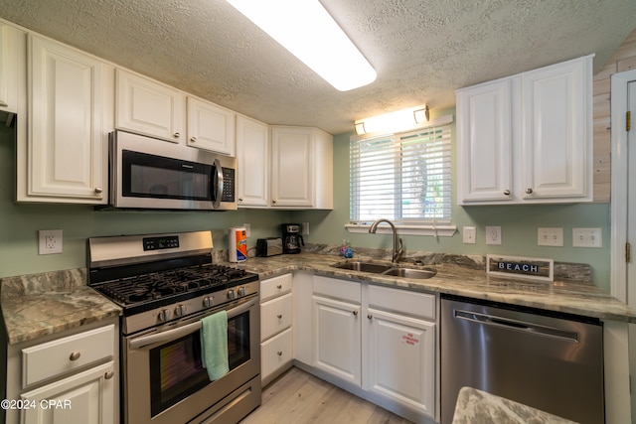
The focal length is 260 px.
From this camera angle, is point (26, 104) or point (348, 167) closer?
point (26, 104)

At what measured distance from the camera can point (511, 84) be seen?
1603 millimetres

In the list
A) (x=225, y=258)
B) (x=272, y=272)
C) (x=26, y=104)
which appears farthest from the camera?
(x=225, y=258)

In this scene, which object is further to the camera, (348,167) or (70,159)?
(348,167)

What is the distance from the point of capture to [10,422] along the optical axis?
36.7 inches

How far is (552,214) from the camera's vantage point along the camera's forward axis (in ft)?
5.60

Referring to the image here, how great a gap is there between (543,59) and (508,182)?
0.70 m

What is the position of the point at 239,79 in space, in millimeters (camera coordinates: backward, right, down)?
(-1646, -500, -848)

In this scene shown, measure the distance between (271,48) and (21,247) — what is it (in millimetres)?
1708

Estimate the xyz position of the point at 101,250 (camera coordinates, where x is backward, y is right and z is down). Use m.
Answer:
(-1.60, -1.35, 0.24)

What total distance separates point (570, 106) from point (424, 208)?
1.09 meters

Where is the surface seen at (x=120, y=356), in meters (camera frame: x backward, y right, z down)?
(-1.19, -0.91, 0.67)

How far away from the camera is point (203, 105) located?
6.22ft

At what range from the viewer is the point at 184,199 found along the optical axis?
1.72m

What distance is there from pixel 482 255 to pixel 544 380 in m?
0.86

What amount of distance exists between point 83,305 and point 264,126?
6.02ft

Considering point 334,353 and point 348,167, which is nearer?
point 334,353

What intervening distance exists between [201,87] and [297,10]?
1.01 meters

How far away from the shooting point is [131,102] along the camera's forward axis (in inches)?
60.0

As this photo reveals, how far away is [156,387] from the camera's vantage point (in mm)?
1277

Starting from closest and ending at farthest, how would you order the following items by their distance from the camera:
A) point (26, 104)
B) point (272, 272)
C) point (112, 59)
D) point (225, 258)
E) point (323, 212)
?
point (26, 104) < point (112, 59) < point (272, 272) < point (225, 258) < point (323, 212)

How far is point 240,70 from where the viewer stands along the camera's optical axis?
1.54 meters

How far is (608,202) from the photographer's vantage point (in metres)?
1.53
